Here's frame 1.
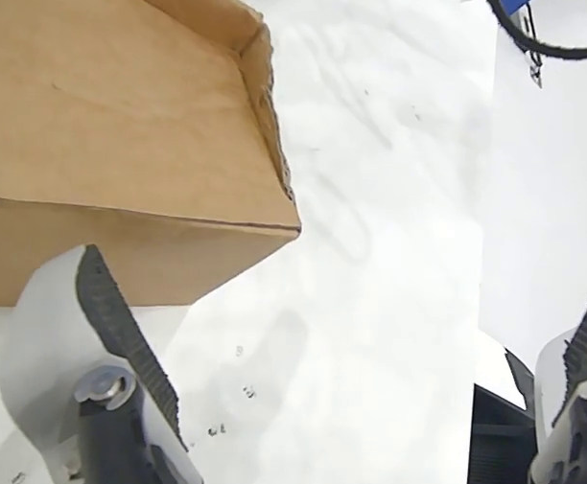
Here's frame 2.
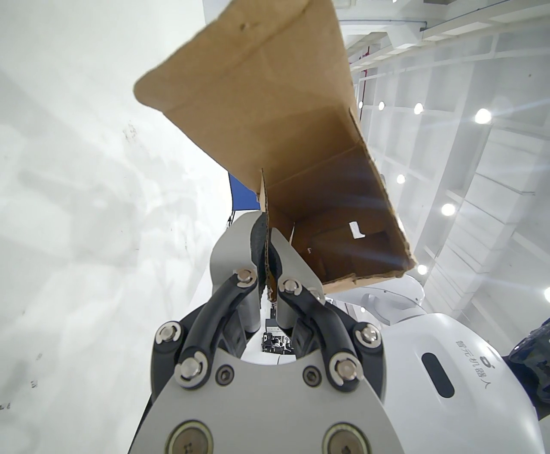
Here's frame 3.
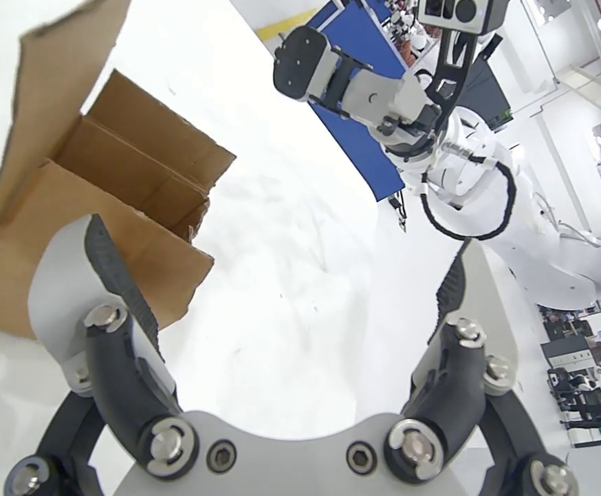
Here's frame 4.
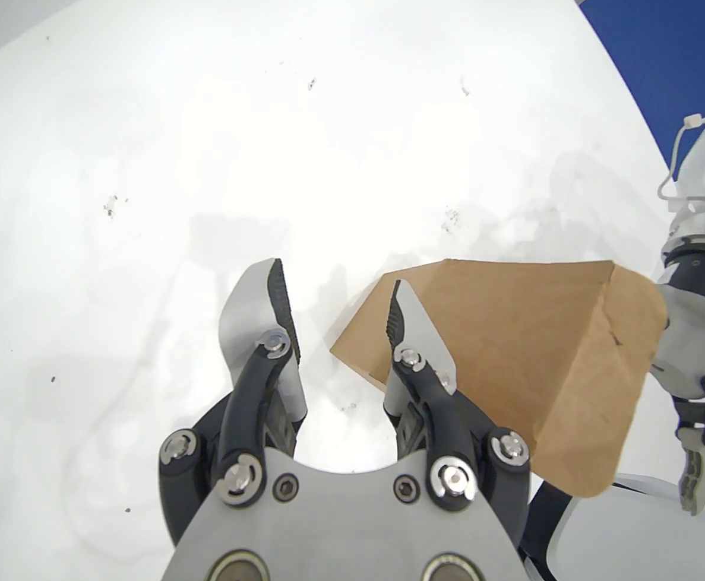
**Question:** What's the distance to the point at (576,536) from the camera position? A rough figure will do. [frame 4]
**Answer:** 339 millimeters

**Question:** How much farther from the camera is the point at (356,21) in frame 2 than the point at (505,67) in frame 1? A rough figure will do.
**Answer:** 2004 millimeters

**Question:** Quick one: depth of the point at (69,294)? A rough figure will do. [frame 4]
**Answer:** 163 millimeters

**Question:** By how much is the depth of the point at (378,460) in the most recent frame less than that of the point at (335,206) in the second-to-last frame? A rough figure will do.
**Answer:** 282 millimeters

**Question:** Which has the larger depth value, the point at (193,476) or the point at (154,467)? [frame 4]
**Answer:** the point at (154,467)

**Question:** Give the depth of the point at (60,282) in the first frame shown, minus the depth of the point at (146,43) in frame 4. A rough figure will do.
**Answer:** -86 millimeters

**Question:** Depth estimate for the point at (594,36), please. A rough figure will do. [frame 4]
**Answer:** 369 millimeters

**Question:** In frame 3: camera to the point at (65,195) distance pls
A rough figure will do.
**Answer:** 121 millimeters

